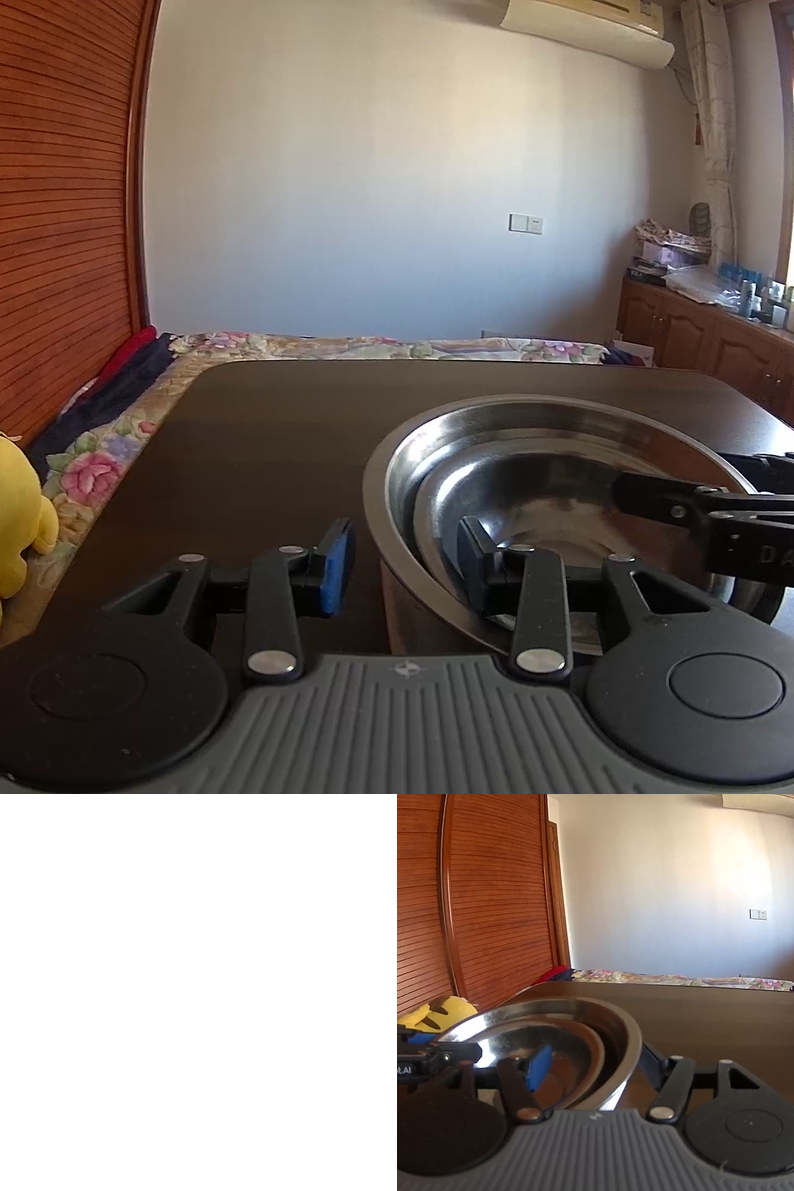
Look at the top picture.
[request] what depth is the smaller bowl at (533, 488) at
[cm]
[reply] Somewhere near 20.4 centimeters.
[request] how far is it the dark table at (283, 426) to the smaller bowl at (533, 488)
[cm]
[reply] It comes to 21.6 centimeters.
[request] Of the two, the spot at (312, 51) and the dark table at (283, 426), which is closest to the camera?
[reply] The closer one is the dark table at (283, 426).
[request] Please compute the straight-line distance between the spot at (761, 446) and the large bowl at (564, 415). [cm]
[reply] Estimated: 31.3 centimeters.
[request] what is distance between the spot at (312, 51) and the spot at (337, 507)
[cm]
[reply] Close to 218.3 centimeters.
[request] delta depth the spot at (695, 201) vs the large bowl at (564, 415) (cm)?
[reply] 169.2 centimeters farther.
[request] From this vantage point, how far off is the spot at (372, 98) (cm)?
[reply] 173.9 centimeters from the camera.
